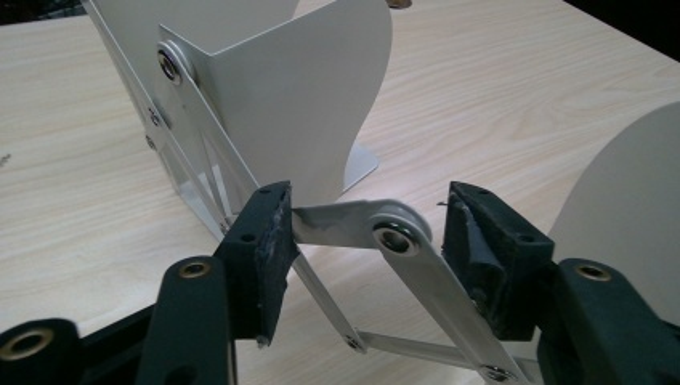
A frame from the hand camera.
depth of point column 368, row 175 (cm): 28
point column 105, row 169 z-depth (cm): 26
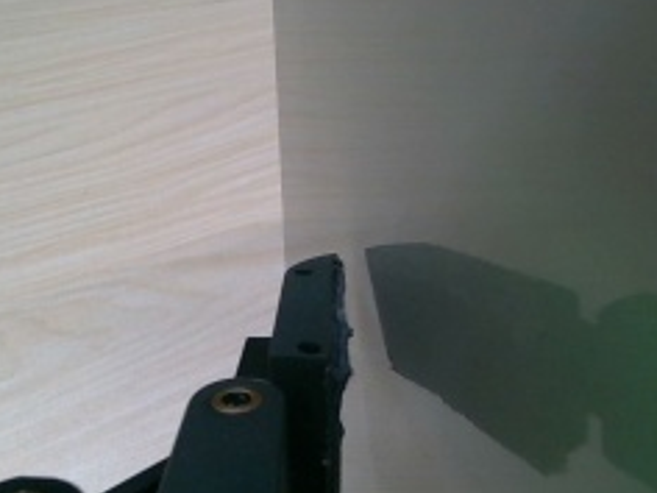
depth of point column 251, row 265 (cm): 24
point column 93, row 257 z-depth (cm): 24
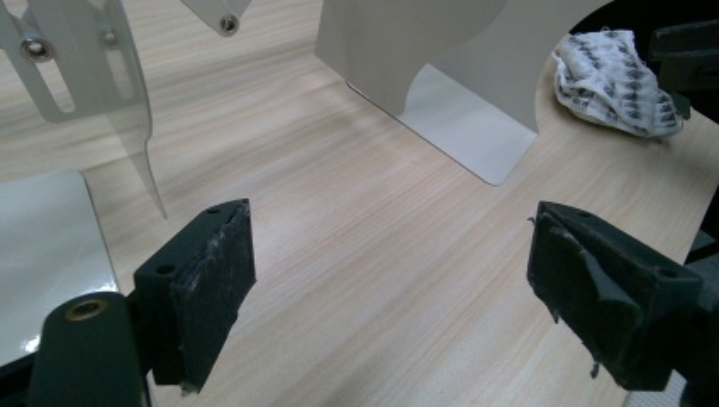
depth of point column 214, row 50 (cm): 27
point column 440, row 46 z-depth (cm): 19
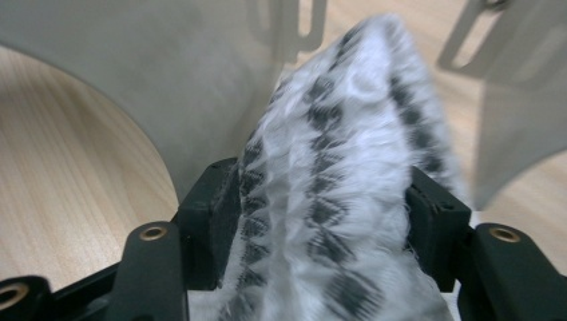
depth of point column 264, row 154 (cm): 10
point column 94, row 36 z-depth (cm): 7
